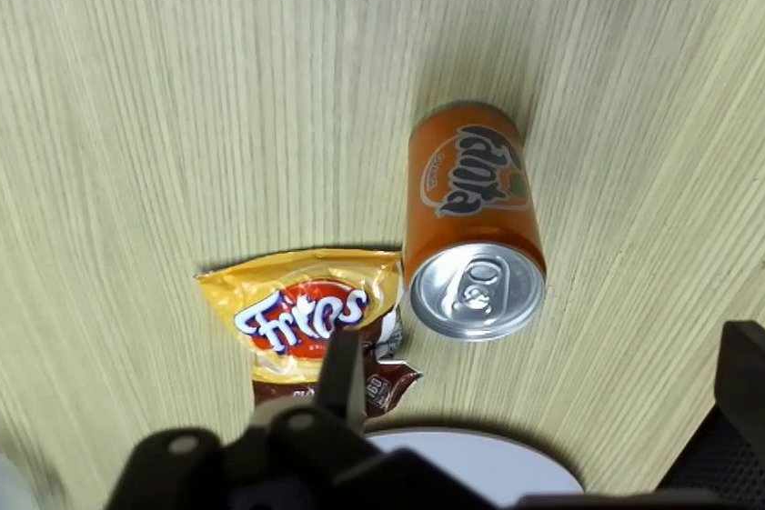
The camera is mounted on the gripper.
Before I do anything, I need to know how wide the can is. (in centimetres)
5.2 centimeters
